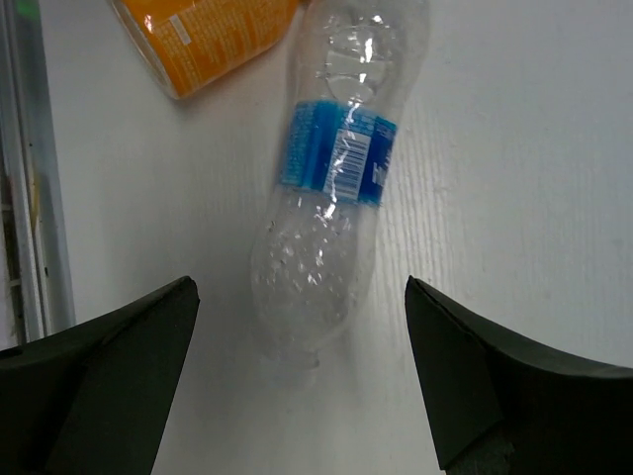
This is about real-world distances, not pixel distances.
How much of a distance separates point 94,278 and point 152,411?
0.172m

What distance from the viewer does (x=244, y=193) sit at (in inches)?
9.63

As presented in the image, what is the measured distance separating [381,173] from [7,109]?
0.242 metres

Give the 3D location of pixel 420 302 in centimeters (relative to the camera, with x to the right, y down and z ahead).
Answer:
(3.4, 1.9, 12.8)

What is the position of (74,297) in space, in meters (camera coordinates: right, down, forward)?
(-0.158, 0.035, 0.251)

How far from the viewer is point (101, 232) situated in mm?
248

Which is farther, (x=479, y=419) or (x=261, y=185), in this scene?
(x=261, y=185)

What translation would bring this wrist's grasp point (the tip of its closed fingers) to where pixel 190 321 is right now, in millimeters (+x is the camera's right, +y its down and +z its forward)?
(-41, 12, -6)

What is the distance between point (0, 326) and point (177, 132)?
168mm

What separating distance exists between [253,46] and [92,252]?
16.4 cm

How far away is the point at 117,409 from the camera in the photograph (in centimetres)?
9.0

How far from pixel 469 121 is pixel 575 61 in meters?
0.074

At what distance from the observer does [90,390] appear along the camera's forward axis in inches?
3.11

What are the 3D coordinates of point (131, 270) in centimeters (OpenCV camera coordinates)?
(-12.0, 1.8, 24.9)

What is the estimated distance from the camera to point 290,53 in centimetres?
24.2

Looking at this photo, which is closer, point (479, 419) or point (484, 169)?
point (479, 419)

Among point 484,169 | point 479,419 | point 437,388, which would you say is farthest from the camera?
point 484,169

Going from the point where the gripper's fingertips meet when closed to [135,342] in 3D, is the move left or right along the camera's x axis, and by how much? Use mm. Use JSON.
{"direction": "left", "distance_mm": 40}

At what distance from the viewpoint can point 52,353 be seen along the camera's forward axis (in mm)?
75

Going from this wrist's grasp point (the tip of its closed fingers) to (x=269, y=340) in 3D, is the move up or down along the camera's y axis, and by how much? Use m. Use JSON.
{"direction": "down", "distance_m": 0.046}

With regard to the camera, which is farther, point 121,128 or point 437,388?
point 121,128

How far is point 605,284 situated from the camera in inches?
9.47

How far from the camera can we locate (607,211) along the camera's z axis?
239 mm

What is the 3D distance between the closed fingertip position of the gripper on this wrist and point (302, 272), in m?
0.053

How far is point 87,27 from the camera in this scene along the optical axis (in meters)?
0.244

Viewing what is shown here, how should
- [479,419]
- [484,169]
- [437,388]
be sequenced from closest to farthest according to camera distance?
[479,419], [437,388], [484,169]

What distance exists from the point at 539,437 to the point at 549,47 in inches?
9.99
